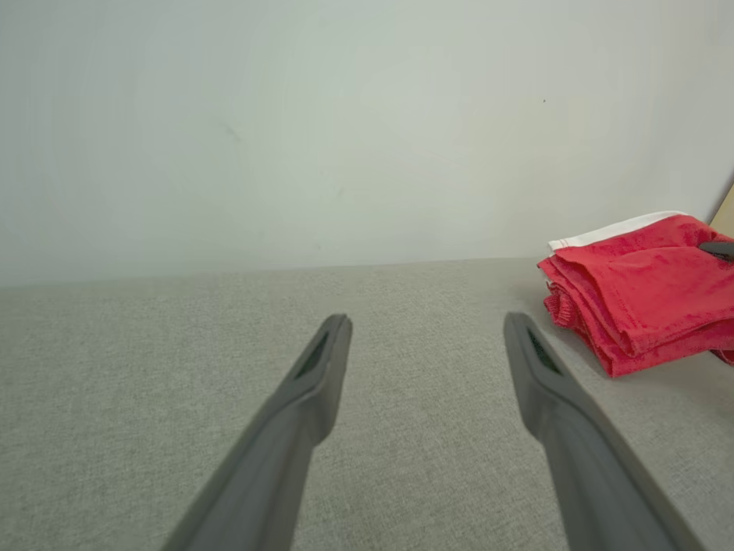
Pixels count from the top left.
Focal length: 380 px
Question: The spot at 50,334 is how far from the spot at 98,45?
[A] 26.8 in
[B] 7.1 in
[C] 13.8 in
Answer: [C]

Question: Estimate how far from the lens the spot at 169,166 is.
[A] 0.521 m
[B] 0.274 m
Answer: [A]

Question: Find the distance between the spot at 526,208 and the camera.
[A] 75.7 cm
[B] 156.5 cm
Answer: [A]

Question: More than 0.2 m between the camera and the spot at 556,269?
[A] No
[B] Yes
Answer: [B]

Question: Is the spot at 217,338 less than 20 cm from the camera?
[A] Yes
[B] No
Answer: [B]

